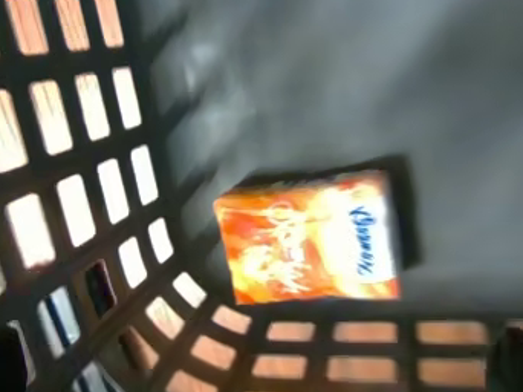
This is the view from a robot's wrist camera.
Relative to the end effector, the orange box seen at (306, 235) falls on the right.
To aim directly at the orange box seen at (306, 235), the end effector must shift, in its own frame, down.
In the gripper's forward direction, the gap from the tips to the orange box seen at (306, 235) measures 10.7 cm.
